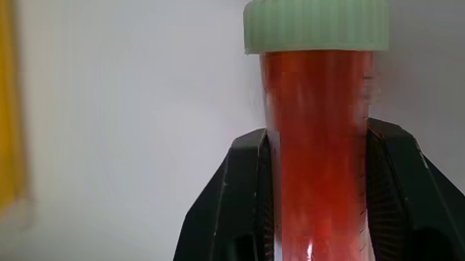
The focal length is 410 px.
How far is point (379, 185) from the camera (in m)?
0.084
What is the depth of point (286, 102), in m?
0.086
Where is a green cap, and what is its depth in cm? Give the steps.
Pixel: (306, 21)
Edge pixels: (245, 22), (389, 20)
Span in pixels = √((389 - 245)² + (22 - 20)²) = 144 px
Real span ≈ 3.0 cm
Depth = focal length · real span / span in pixels = 410 · 3.0 / 144 = 8.5 cm
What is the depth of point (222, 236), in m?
0.066
